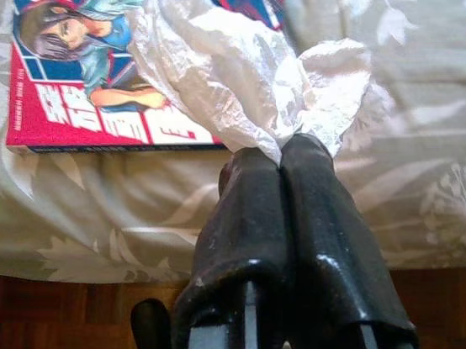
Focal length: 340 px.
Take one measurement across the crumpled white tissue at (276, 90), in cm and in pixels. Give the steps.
True size ≈ 7.2 cm
Endpoints: (130, 50), (356, 113)
Size in pixels = √((356 - 130)² + (113 - 50)²) = 235 px
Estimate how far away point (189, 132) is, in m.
0.230
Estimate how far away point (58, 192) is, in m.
0.246
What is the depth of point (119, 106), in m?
0.232
